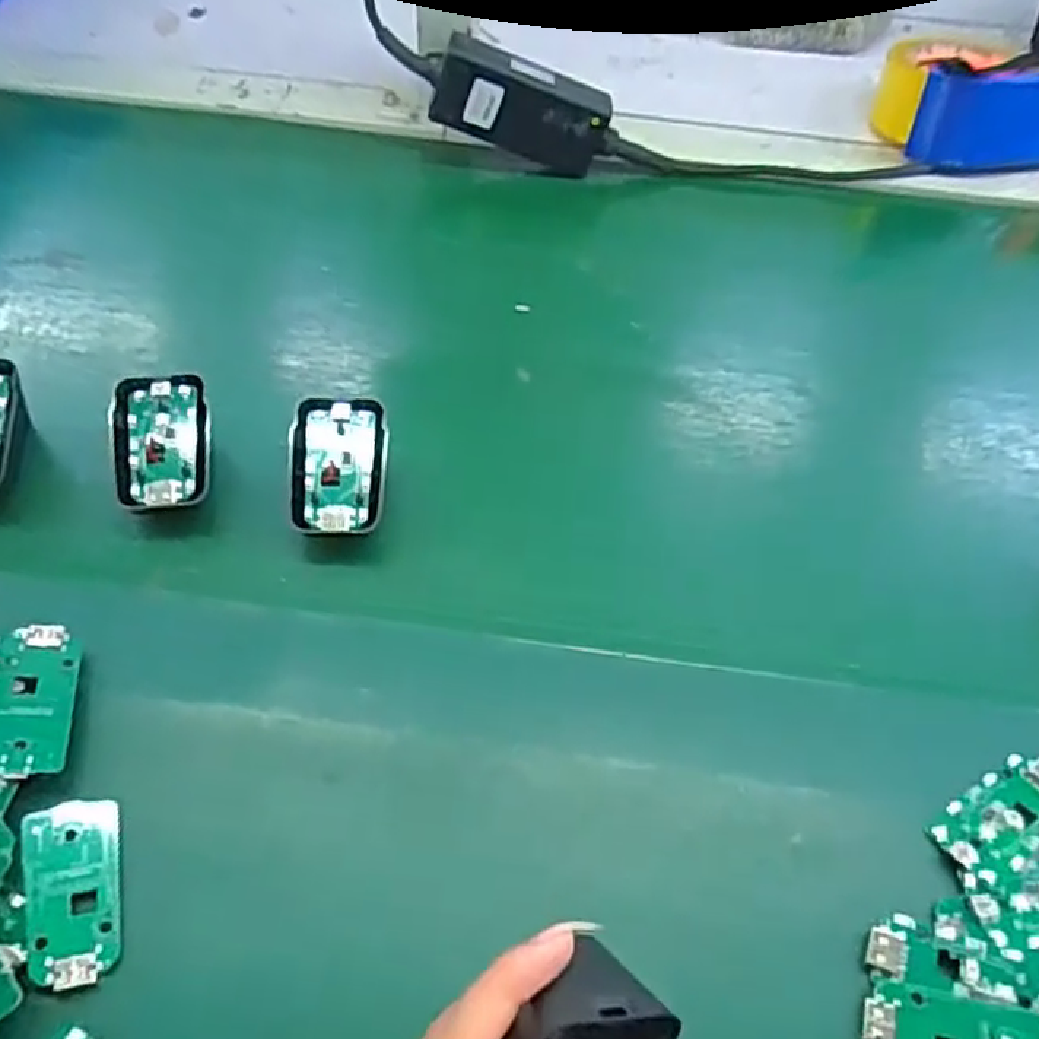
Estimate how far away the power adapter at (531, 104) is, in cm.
60.5
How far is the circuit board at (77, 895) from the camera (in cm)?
32.7
